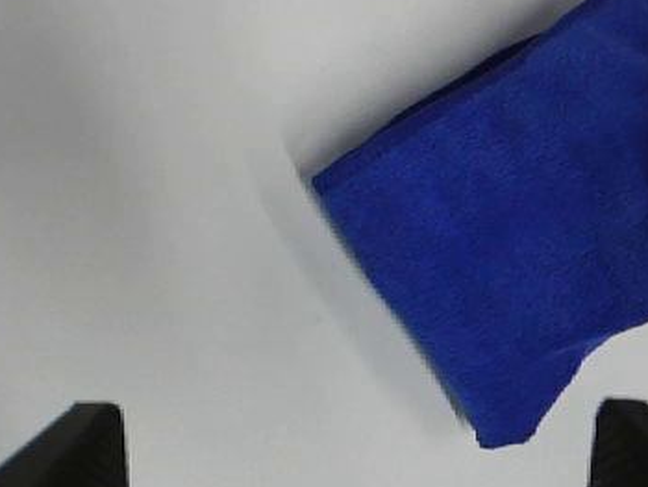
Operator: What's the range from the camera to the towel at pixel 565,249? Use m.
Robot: 0.298 metres.
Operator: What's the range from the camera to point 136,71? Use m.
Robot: 0.283 metres.
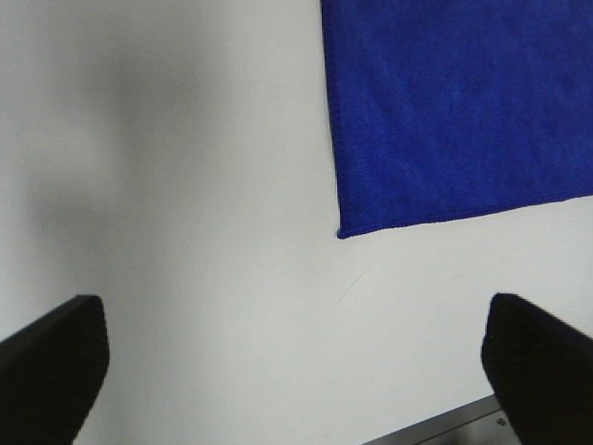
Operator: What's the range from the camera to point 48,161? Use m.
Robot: 0.197 metres.
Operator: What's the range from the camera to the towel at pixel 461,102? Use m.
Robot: 0.264 metres.
